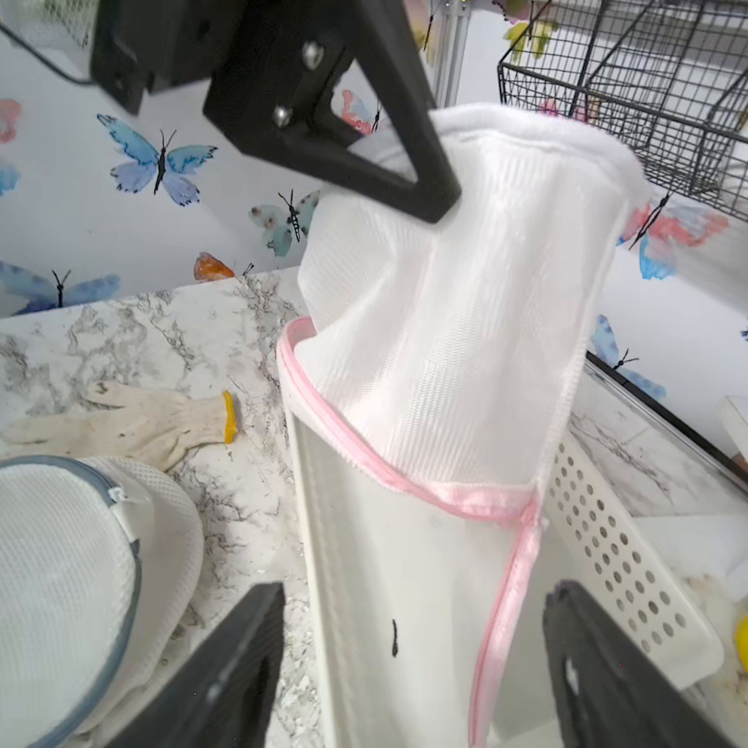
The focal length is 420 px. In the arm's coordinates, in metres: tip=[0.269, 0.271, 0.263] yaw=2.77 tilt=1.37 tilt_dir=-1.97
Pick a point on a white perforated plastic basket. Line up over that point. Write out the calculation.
White perforated plastic basket: pixel (632, 550)
Going straight down, the gripper lands: below the picture
Error right in the picture ≈ 0.203 m
Error up in the picture ≈ 0.135 m
Picture right, in the arm's axes = (cos(yaw), sin(yaw)) = (cos(2.77), sin(2.77)) = (-0.932, 0.363)
Picture up, in the arm's axes = (-sin(yaw), cos(yaw)) = (-0.363, -0.932)
Move = error right * picture right + error up * picture up = 0.203 * (-0.932, 0.363) + 0.135 * (-0.363, -0.932) = (-0.238, -0.052) m
Target = tip + move = (0.269, 0.271) + (-0.238, -0.052) = (0.031, 0.219) m
Distance to move = sqrt((-0.238)^2 + (-0.052)^2) = 0.244 m
Lined up already (within 0.02 m)? 0.244 >= 0.02, so no
